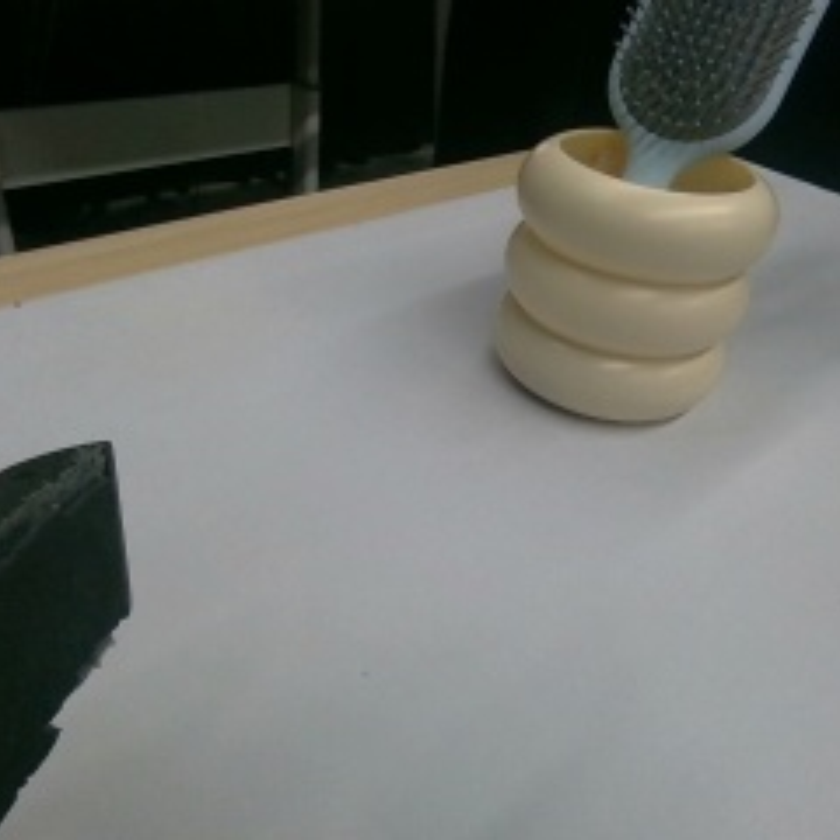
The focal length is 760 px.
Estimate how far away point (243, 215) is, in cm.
51.3
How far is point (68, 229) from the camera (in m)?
1.897
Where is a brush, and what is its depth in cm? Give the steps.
Location: (708, 57)
Endpoints: (610, 94), (782, 94)
Size in the image = 782 - 610 = 172 px
Actual size ≈ 6.5 cm
Depth = focal length × actual size / size in the image = 760 × 6.5 / 172 = 28.7 cm
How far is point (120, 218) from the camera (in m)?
1.974
